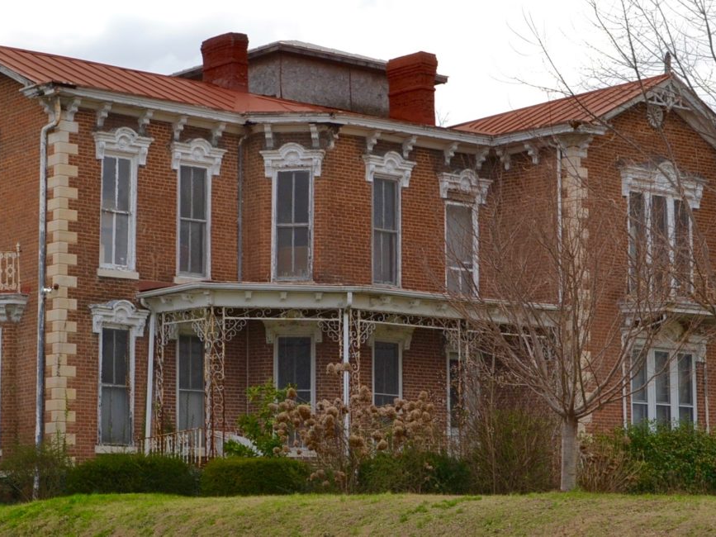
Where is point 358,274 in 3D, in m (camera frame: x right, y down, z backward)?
(0.00, 0.11, -27.03)

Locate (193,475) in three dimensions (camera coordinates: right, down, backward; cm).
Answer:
(-248, 313, -2393)

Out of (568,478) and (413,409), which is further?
(413,409)

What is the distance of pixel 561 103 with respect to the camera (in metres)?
29.0

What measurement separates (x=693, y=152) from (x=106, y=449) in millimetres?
12303

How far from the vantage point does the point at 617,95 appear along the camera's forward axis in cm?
2794

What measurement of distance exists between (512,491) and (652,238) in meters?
3.94

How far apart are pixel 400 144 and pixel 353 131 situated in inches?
41.9

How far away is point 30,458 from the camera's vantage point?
23710mm

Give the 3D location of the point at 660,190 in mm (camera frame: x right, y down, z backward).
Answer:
(5425, -1401, -28449)

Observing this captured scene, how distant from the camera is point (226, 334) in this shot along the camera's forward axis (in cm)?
2532

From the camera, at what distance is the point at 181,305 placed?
82.5 feet

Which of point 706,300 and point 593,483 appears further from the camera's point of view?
point 593,483

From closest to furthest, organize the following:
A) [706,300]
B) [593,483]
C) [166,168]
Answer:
[706,300] → [593,483] → [166,168]

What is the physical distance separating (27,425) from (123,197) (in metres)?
3.98

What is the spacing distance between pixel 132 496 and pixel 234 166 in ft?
24.2

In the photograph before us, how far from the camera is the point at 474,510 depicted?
1647cm

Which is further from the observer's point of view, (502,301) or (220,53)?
(220,53)

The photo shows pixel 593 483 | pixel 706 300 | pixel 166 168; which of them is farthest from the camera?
pixel 166 168

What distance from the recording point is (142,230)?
84.9 ft

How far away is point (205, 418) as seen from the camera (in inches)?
1007

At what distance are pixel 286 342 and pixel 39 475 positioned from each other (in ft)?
16.6

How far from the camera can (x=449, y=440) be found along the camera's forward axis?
23.7m
